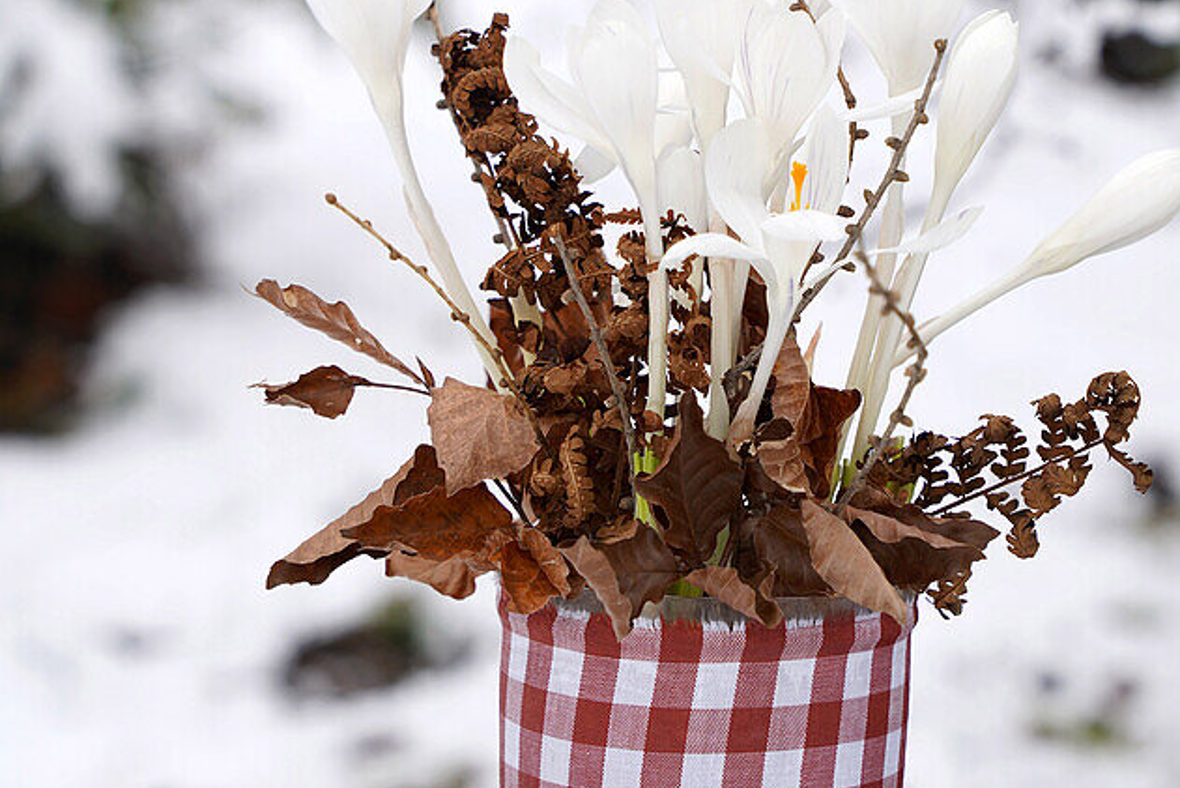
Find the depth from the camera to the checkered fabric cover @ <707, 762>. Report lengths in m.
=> 0.503 m
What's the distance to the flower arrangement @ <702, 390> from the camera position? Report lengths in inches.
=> 19.9 in
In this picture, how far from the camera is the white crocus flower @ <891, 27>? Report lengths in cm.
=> 49.6 cm
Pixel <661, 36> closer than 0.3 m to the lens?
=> no
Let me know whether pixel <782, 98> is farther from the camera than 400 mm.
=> yes
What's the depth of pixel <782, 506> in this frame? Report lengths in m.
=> 0.493 m
